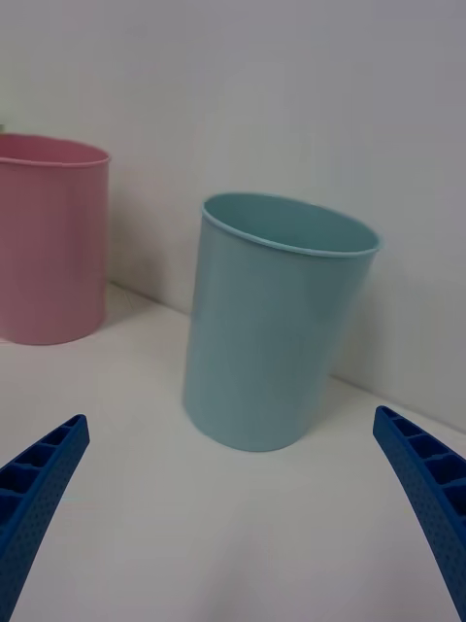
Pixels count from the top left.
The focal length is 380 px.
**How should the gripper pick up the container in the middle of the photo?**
Grip it gently by the rim or squeeze lightly across its sides, keeping it upright.

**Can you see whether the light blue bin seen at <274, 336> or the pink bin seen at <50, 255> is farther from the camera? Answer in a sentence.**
Measured from the camera, the farther of the light blue bin seen at <274, 336> and the pink bin seen at <50, 255> is the pink bin.

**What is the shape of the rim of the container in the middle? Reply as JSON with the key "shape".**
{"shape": "round"}

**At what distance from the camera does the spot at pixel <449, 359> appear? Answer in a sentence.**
The spot at pixel <449, 359> has a depth from the camera of 439 mm.

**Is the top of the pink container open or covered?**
Open, with no lid

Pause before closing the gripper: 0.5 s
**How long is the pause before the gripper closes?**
0.5 s

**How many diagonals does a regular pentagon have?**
A regular pentagon has five diagonals.

